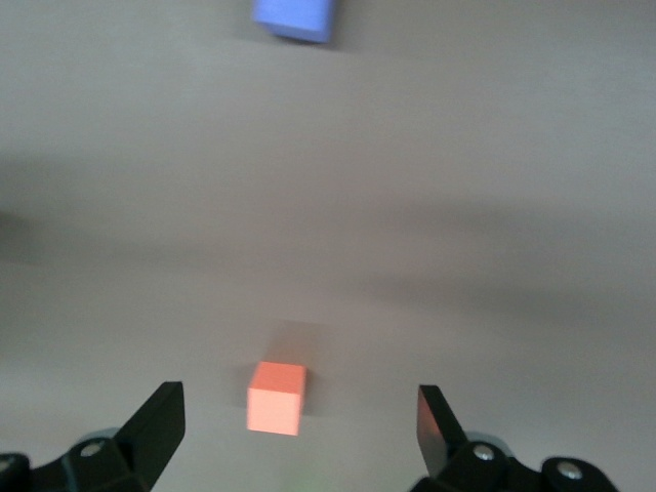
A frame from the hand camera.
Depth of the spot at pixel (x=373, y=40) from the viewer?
40.1 cm

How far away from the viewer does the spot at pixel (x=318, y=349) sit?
52.1 cm

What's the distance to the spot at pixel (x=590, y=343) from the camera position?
49.6 cm

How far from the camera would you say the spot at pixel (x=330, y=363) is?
52.7 cm

